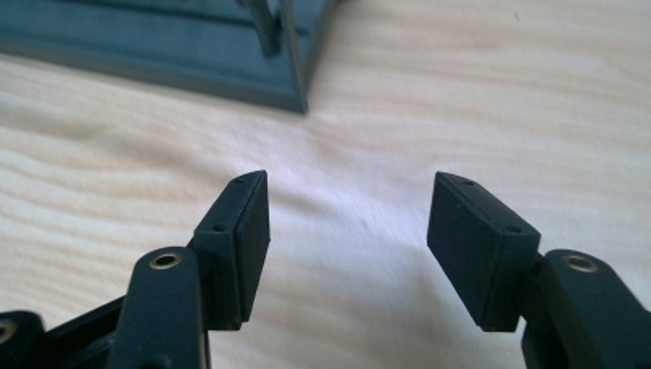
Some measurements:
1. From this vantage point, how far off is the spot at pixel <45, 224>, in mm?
144 millimeters.
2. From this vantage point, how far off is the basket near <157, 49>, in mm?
165 millimeters.
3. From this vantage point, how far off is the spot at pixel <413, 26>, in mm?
176 millimeters.
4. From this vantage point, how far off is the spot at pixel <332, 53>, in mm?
173 millimeters.
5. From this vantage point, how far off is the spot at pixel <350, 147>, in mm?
145 millimeters.
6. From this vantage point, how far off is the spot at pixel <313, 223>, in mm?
131 millimeters.
